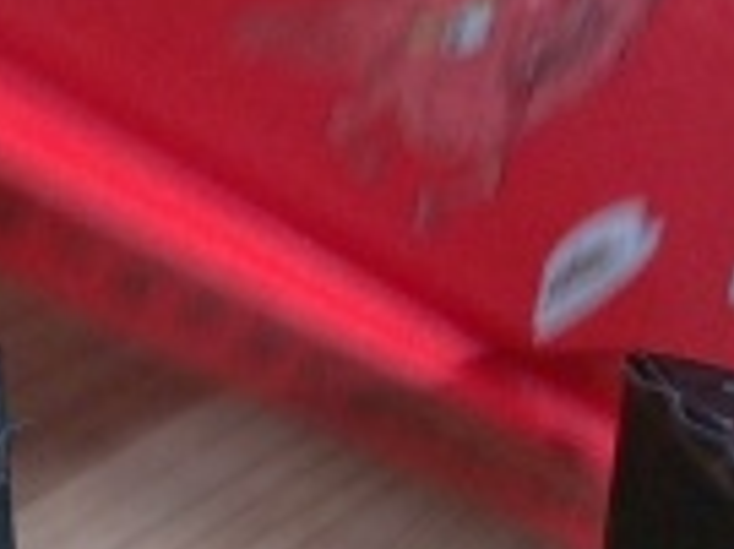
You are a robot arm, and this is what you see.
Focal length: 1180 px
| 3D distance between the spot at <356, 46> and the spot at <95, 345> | 70 mm |
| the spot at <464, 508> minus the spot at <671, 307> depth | 69 mm |
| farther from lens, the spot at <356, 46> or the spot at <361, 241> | The spot at <361, 241> |
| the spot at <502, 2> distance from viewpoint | 103 mm |
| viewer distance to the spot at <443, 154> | 121 mm |
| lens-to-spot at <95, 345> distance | 155 mm |
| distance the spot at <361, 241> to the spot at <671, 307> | 32 mm |
